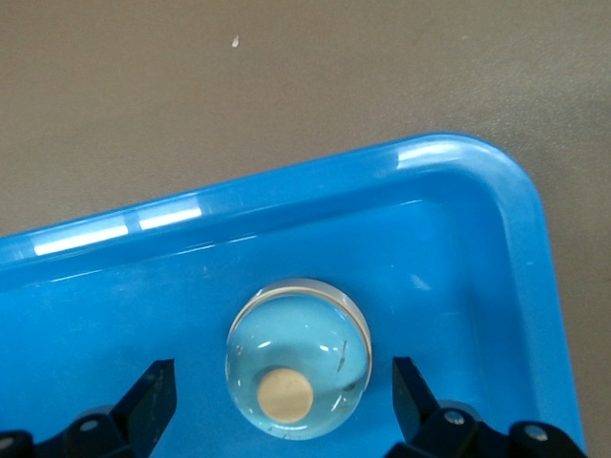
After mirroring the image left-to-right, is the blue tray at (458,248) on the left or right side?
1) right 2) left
2

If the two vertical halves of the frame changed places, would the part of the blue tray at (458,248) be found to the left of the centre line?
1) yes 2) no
1

